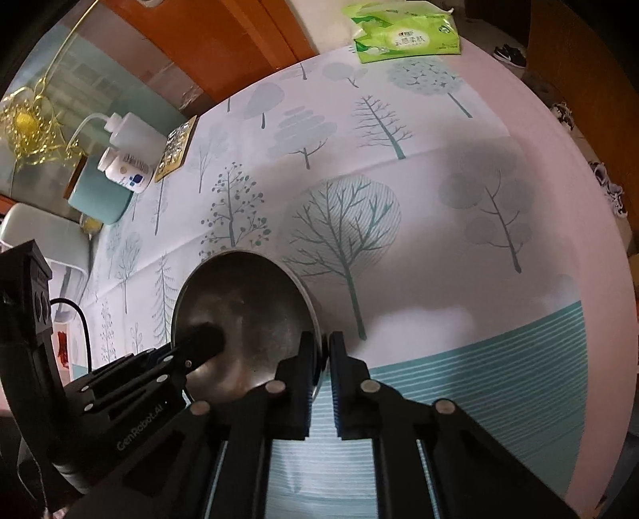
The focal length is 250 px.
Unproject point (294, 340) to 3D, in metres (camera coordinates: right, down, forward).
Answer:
(-0.015, 0.038, 0.137)

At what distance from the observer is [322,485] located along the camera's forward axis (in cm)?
13.9

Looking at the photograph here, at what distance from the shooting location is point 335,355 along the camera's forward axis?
9.9 centimetres

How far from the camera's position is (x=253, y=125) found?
0.793 feet

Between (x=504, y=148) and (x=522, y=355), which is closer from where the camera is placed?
(x=522, y=355)

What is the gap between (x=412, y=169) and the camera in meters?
0.165

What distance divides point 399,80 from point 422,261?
20.0 cm

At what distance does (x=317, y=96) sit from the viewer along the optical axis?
21.7cm

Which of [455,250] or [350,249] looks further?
[350,249]

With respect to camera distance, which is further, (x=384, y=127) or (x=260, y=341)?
(x=384, y=127)

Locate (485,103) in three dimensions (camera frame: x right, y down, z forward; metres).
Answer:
(0.158, -0.164, 0.149)

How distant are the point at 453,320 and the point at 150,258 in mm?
333

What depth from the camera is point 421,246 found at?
0.502 ft

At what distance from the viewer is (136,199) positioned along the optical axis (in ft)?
1.052

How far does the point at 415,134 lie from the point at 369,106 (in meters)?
0.058

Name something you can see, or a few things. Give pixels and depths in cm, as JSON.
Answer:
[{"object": "bowl", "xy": [244, 311], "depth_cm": 15.5}]

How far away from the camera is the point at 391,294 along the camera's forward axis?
0.507 feet

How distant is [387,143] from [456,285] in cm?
12.6
